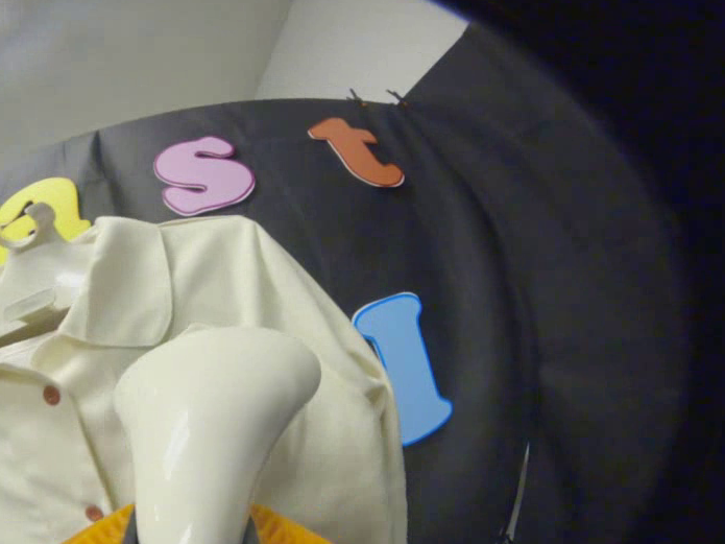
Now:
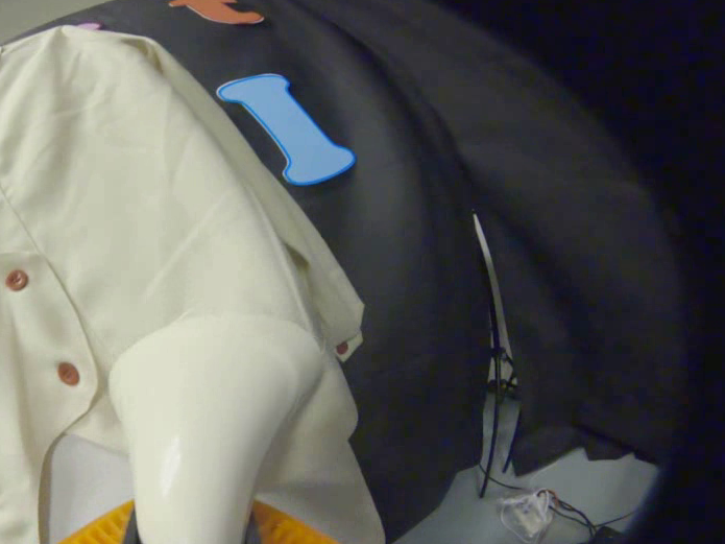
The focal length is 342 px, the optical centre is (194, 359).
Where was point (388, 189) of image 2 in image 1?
[469, 441]
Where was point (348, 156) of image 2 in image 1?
[448, 408]
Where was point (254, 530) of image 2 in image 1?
on the gripper
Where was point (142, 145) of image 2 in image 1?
out of view
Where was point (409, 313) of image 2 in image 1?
out of view
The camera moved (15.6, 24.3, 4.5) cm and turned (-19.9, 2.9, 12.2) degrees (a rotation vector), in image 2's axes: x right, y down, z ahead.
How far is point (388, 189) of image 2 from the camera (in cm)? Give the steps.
In image 1: (469, 441)
Lens distortion: too large to triangulate
Depth by eye ≈ 46.7 cm
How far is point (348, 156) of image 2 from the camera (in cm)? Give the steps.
In image 1: (448, 408)
Lens distortion: too large to triangulate
Depth by eye ≈ 46.3 cm
